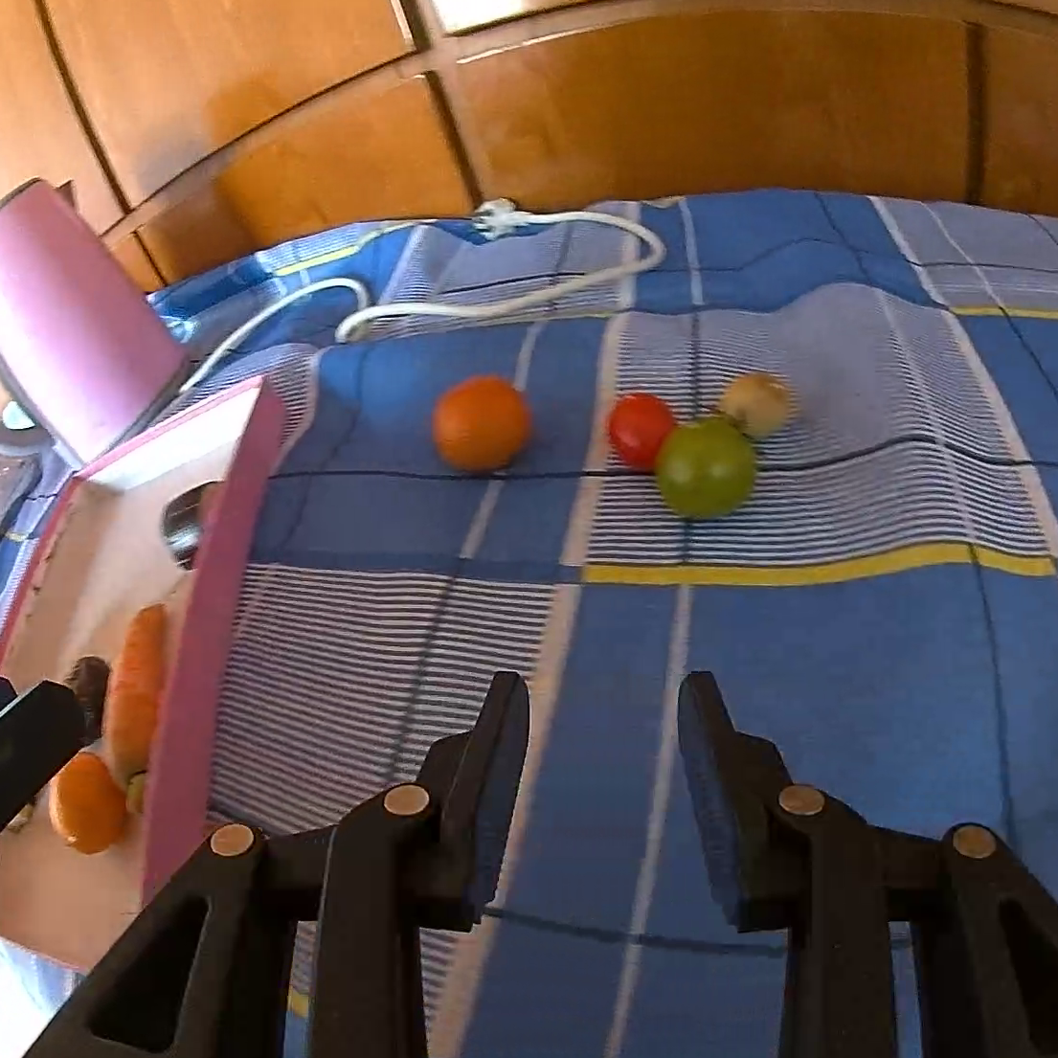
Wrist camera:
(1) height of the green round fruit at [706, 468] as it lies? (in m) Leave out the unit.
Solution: 0.025
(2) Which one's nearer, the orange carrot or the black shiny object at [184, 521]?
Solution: orange carrot
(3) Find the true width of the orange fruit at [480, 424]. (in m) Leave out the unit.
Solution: 0.038
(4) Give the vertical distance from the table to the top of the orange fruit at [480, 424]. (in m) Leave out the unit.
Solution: 0.029
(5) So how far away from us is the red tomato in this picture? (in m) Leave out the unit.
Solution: 0.205
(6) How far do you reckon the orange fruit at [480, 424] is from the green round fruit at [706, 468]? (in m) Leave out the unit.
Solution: 0.088
